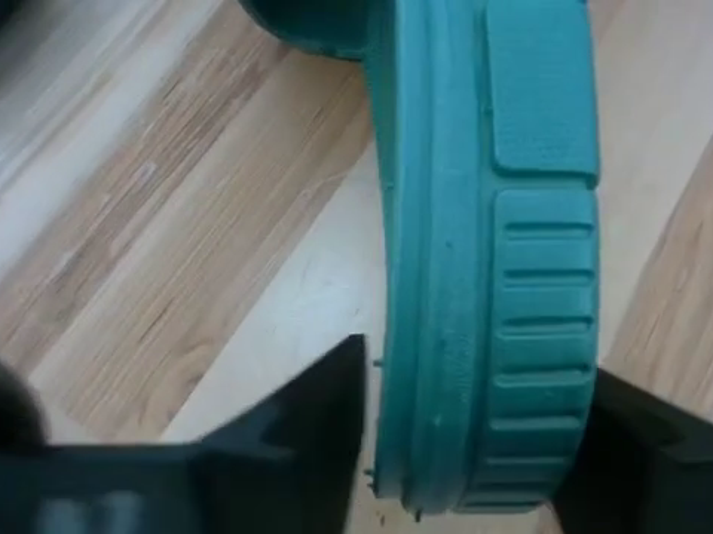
Q: Estimate the camera's range to the point at (58, 25). (Unit: centimetres)
A: 18.2 centimetres
Q: Find the depth of the point at (575, 252). (Unit: centimetres)
A: 5.8 centimetres
Q: How far back from the lens is the point at (418, 344) in centimetres?
A: 6.1 centimetres
Q: Could you figure out which of the point at (49, 205) and the point at (196, 475) is farther away?
A: The point at (49, 205)
Q: The point at (412, 402) — depth in centimetres?
A: 6.3 centimetres
Q: how far is it the point at (58, 25) to the point at (418, 344)
(Unit: centimetres)
A: 19.3 centimetres
Q: Can you tell how far the point at (447, 436) is from the camera in centimetres?
A: 6.2 centimetres
